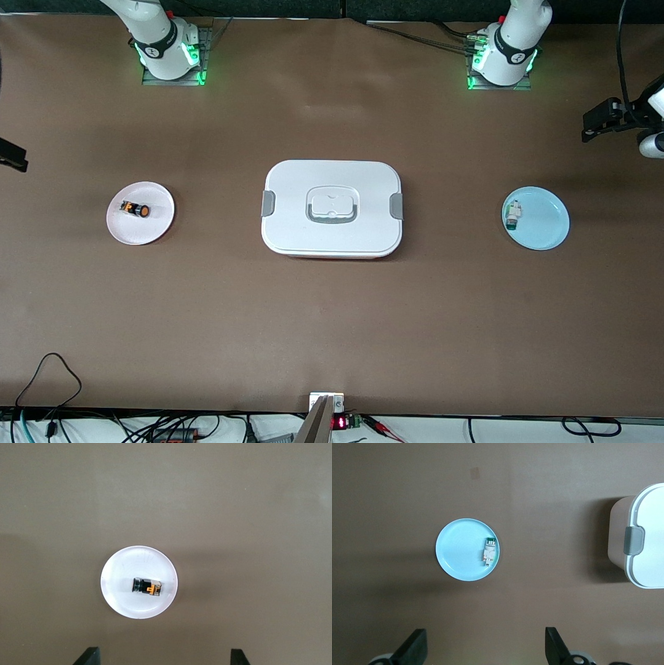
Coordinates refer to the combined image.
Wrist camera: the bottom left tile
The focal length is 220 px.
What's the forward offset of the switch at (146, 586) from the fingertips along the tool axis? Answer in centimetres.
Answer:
Roughly 36.3 centimetres.
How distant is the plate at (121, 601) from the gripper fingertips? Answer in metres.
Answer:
Roughly 0.425 metres.
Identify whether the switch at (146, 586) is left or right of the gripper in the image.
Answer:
Left.
